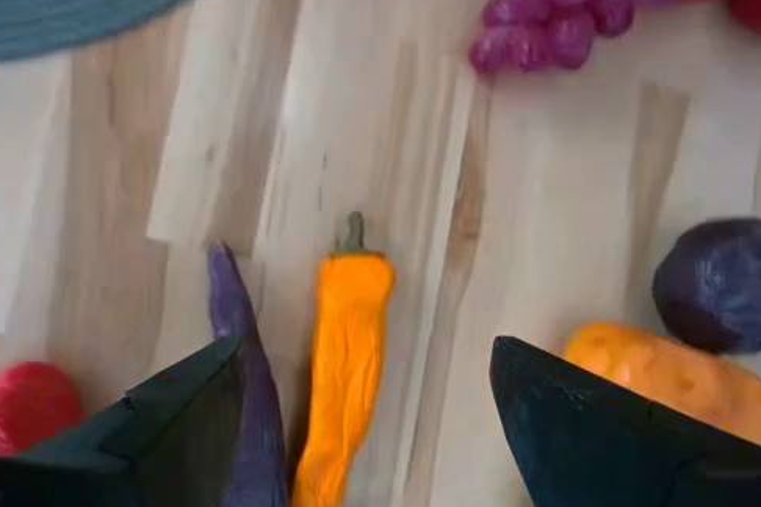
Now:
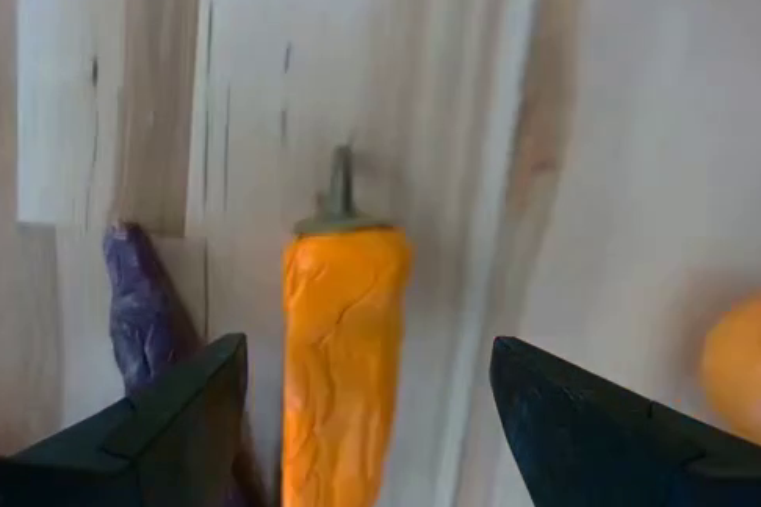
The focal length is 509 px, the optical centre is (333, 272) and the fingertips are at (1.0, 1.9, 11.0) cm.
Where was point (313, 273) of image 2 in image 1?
[339, 278]
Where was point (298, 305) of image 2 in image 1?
[329, 296]
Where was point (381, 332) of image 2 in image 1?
[377, 317]
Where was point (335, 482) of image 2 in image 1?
[348, 409]
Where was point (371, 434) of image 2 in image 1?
[369, 379]
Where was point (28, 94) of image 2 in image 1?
[168, 163]
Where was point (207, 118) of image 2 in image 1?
[274, 188]
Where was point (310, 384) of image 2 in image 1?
[335, 344]
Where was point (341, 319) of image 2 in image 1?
[355, 306]
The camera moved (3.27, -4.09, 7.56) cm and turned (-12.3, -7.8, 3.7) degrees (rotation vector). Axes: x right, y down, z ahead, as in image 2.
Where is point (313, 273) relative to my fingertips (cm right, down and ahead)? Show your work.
Same point in image 1: (339, 278)
Lens distortion: small
Corrected for the turn = (339, 278) rotated by (12.3, 7.8, -3.7) degrees = (407, 164)
Shift in y = 164 - 273 = -109 px
Pixels from centre = 164 - 272 = -108 px
Depth = (focal length * move down - pixels from centre * move ahead) / shift = (509 * (-4.09) - (-108) * 7.56) / (-109) = (-2081.81 - (-816.48)) / (-109) = -1265.33 / (-109) = 11.6 cm
Right of the camera = (x - centre x) * depth / focal length = (313 - 333) * 11.6 / 509 = -0.5 cm
Down from the camera = (y - centre y) * depth / focal length = (273 - 272) * 11.6 / 509 = 0.0 cm
From the fingertips = (right, down, depth) - fingertips = (-0.5, 0.0, 11.6) - (1.0, 1.9, 11.0) = (-1.5, -1.9, 0.6) cm
If I closed now, would that point be between the fingertips? maybe
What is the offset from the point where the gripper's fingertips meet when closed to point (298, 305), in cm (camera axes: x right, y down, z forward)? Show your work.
Same point in image 1: (329, 296)
Lens distortion: small
Corrected for the turn = (329, 296) rotated by (12.3, 7.8, -3.7) degrees = (397, 183)
Shift in y = 183 - 305 = -122 px
Pixels from centre = 183 - 272 = -89 px
Depth = (focal length * move down - pixels from centre * move ahead) / shift = (509 * (-4.09) - (-89) * 7.56) / (-122) = (-2081.81 - (-672.84)) / (-122) = -1408.97 / (-122) = 11.5 cm
Right of the camera = (x - centre x) * depth / focal length = (298 - 333) * 11.5 / 509 = -0.8 cm
Down from the camera = (y - centre y) * depth / focal length = (305 - 272) * 11.5 / 509 = 0.7 cm
From the fingertips = (right, down, depth) - fingertips = (-0.8, 0.7, 11.5) - (1.0, 1.9, 11.0) = (-1.8, -1.2, 0.5) cm
If I closed now, would that point be between the fingertips? maybe
